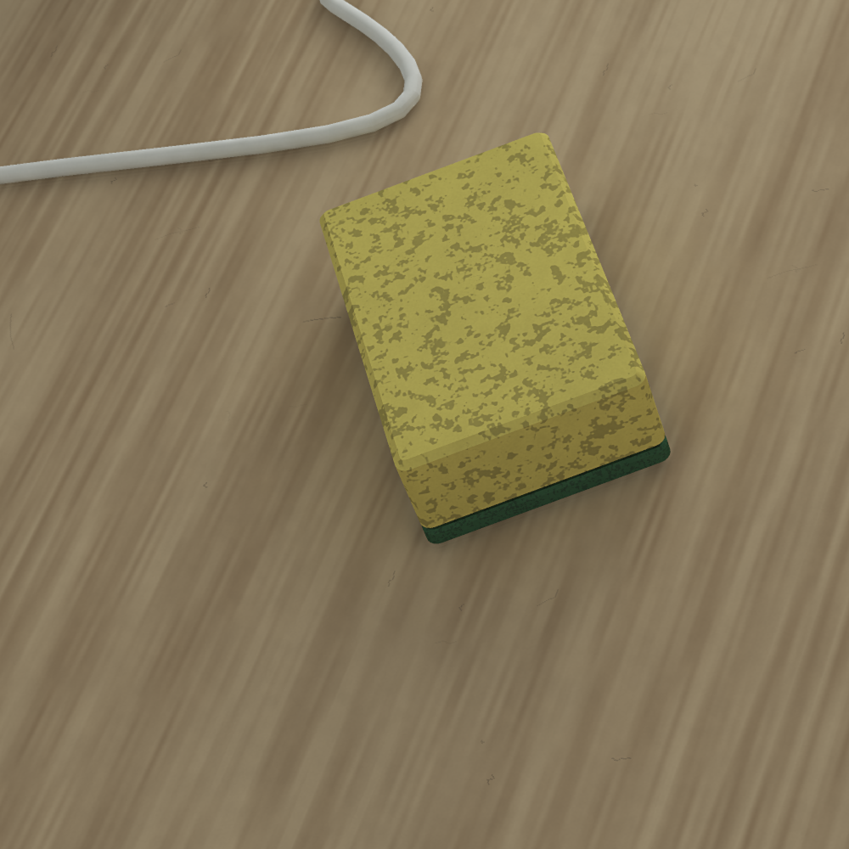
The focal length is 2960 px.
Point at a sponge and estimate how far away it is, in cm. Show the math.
Location: (491, 339)
Edge pixels: (369, 382), (611, 292)
Size in pixels = √((611 − 369)² + (382 − 292)²) = 258 px
Real size ≈ 7.0 cm
Depth = focal length × real size ÷ size in pixels = 2960 × 7.0 ÷ 258 = 80.3 cm
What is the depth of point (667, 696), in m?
0.75
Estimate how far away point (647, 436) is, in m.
0.79
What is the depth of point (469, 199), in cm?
84.1
